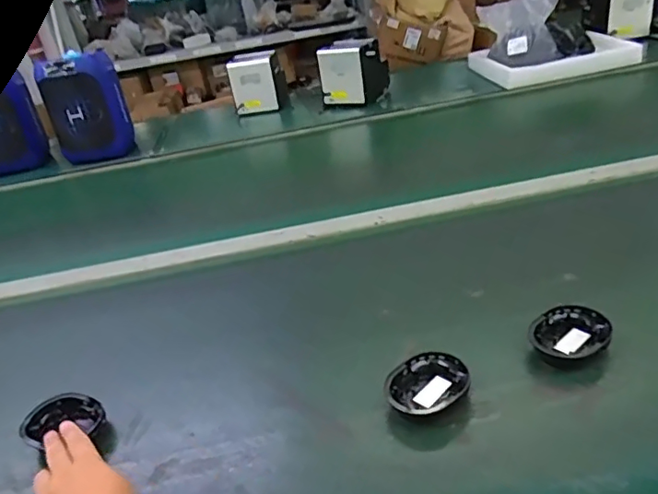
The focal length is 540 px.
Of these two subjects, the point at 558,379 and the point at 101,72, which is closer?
the point at 558,379

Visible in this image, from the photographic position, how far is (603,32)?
1.432 meters

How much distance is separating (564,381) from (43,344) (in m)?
0.663

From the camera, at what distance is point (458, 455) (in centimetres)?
48.7

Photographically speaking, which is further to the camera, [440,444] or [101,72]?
[101,72]

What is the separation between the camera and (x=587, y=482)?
43.8cm

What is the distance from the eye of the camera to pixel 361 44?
1322 millimetres

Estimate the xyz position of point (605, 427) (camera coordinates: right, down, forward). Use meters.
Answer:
(0.251, 0.163, 0.490)

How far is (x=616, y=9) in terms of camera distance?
1421 millimetres

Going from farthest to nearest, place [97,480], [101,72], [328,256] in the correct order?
1. [101,72]
2. [328,256]
3. [97,480]

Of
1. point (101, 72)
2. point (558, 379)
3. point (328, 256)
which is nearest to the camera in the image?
point (558, 379)

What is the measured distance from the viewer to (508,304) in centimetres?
68.3

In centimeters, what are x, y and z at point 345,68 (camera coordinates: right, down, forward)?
(4.0, -44.3, 134.1)

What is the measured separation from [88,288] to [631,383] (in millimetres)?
735

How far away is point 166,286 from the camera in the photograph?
2.731ft

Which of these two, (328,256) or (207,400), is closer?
(207,400)

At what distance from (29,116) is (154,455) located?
1.119 meters

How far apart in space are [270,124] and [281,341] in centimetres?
94.7

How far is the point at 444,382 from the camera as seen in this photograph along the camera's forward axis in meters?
0.563

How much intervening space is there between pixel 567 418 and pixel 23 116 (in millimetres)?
1372

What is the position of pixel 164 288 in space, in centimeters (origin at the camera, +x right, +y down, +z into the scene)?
(-25.3, 6.3, 83.2)

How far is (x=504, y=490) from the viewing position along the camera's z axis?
1.460ft

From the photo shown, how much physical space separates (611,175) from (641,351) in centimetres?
41.1
